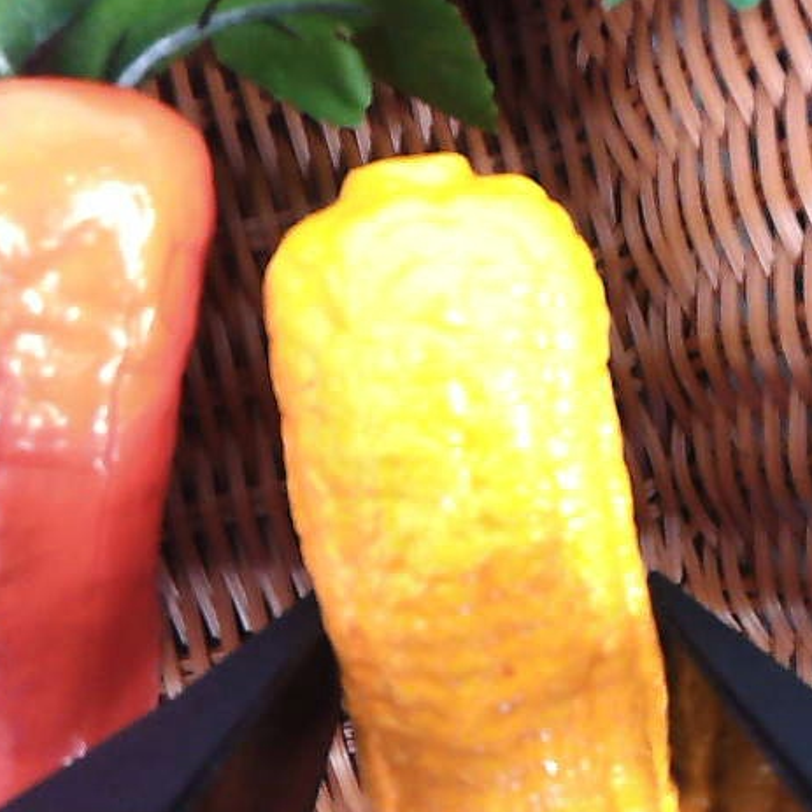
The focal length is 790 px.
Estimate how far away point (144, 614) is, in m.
0.118
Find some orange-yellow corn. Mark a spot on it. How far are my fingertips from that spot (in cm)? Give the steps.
Where the fingertips would meet: at (503, 597), depth ~ 12.3 cm
Orange-yellow corn: at (467, 491), depth ~ 8.7 cm
Forward = object depth - fingertip depth = 8.7 - 12.3 = -3.6 cm
Right of the fingertips ~ -0.4 cm
Down from the fingertips ~ -2.0 cm
Distance = sqrt(forward**2 + right**2 + down**2) = sqrt((-3.6)**2 + (-0.4)**2 + (-2.0)**2) = 4.1 cm
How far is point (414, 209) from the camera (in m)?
0.092
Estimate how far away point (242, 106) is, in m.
0.141
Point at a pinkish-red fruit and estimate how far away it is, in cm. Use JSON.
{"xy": [28, 421], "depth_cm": 10.3}
